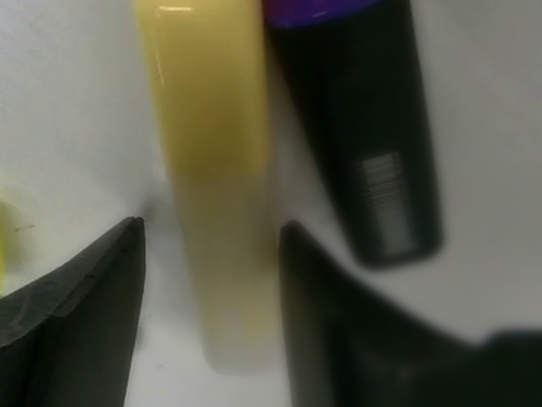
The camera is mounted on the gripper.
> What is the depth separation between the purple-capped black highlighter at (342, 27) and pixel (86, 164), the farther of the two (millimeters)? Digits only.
31
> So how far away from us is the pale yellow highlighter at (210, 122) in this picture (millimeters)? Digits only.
116
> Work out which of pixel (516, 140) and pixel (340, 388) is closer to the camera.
pixel (340, 388)
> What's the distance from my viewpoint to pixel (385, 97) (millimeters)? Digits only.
119
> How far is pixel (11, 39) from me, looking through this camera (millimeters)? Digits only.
117
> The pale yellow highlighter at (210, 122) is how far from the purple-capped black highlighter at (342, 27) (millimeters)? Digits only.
32
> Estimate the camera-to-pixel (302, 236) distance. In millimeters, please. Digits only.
128
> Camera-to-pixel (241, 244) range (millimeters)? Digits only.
139
